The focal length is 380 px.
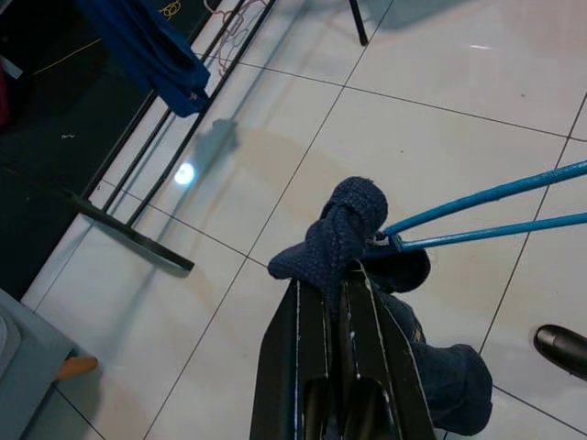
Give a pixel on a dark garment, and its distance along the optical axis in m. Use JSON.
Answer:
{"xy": [335, 234], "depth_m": 0.090}

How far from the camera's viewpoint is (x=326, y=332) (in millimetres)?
75

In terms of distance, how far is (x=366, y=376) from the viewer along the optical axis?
67 mm

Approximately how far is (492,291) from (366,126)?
521 millimetres

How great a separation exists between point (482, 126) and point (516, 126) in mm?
75

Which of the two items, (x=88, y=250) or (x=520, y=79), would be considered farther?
(x=88, y=250)

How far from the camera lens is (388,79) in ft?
3.441

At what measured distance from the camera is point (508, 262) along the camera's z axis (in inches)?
31.25

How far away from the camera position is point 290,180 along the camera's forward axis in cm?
103.1

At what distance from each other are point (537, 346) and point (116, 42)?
1.064 m

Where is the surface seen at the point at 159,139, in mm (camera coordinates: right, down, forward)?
(-466, -271, 1245)

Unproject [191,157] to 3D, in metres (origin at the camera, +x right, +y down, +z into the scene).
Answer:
(-0.337, -0.200, 1.173)

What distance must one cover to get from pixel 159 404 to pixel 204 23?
50.05 inches

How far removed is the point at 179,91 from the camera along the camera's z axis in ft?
3.046

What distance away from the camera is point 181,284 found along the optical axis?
1.022m

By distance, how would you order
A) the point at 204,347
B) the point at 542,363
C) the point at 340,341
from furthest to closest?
the point at 204,347 > the point at 542,363 > the point at 340,341

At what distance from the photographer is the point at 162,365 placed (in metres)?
0.953

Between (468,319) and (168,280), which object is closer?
(468,319)
